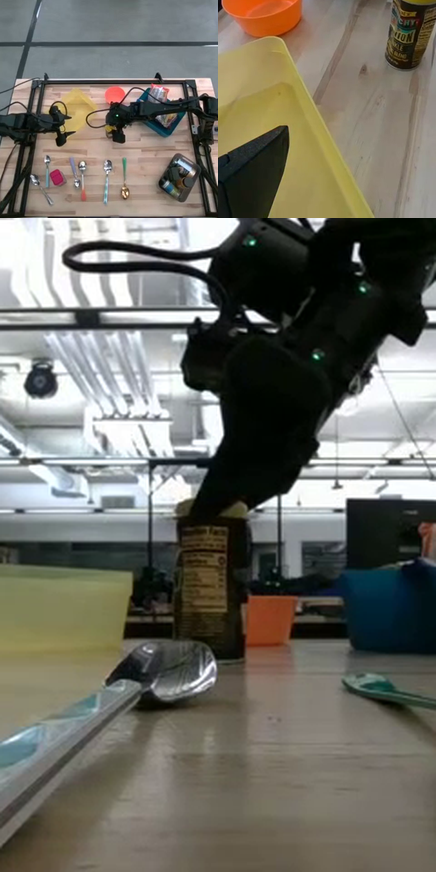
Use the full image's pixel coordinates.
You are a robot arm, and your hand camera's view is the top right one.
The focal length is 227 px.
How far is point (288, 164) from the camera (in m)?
0.232
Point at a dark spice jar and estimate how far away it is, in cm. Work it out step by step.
Position in the image: (409, 33)
Endpoints: (392, 14), (434, 24)
Size in pixels = sqrt((434 - 392)**2 + (24 - 14)**2) = 43 px
Actual size ~ 4.5 cm
Depth = focal length * actual size / size in pixels = 227 * 4.5 / 43 = 23.8 cm
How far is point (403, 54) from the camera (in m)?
0.269
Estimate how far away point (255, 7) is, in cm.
37.5
